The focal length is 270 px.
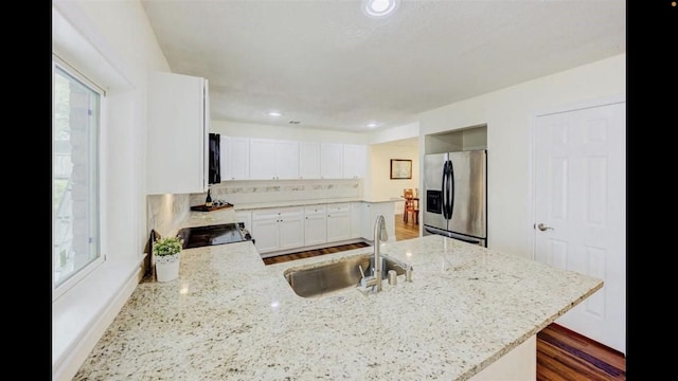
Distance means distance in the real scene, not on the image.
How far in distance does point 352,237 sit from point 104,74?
4.48 metres

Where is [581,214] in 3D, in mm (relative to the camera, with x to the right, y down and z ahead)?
(2052, 202, 2289)

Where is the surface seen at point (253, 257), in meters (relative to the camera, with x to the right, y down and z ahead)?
(-0.53, 0.42, 1.69)

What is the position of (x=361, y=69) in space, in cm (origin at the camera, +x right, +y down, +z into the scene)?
(19, -101, 225)

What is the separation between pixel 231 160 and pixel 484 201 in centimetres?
365

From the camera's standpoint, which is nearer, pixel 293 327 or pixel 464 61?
pixel 293 327

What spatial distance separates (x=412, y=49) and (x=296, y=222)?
341 cm

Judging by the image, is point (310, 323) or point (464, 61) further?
point (464, 61)

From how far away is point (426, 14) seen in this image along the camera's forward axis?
1486 millimetres

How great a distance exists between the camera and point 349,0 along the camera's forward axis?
1375mm

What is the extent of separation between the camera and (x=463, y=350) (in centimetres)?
83

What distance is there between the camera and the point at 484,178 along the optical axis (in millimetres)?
2996

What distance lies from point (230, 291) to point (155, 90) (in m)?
1.16

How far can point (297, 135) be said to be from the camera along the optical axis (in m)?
4.96

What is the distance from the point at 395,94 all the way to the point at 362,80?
578 mm

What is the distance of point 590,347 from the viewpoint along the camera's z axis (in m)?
2.15

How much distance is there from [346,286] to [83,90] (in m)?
1.63

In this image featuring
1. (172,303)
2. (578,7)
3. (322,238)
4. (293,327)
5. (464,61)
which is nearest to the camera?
(293,327)

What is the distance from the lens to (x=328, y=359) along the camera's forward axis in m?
0.77

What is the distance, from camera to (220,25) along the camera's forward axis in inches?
63.2

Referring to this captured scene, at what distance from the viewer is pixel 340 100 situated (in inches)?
124

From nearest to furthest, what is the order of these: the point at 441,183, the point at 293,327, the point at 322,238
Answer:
the point at 293,327, the point at 441,183, the point at 322,238

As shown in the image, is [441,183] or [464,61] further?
[441,183]
